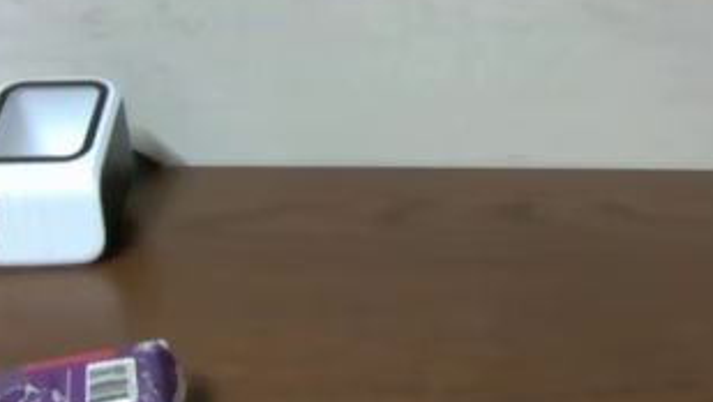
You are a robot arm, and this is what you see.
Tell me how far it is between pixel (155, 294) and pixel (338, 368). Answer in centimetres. approx. 13.3 cm
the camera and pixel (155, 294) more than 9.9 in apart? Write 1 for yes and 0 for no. 1
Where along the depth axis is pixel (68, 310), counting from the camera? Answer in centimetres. approx. 44.0 cm
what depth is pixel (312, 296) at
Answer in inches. approx. 17.3 in
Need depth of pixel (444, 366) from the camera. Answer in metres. approx. 0.375 m
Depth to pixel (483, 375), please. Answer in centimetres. approx. 36.5 cm
